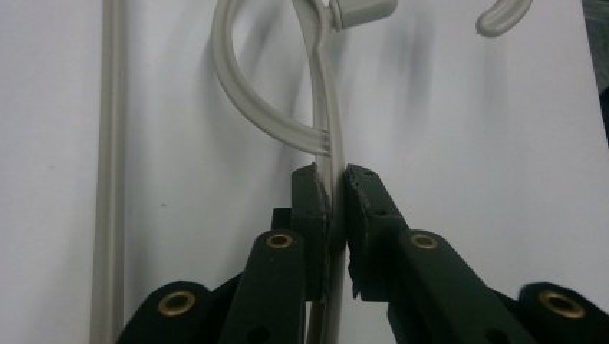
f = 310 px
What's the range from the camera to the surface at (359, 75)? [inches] 6.6
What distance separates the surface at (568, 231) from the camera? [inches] 5.5
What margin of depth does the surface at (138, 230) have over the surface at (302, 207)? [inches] 1.9
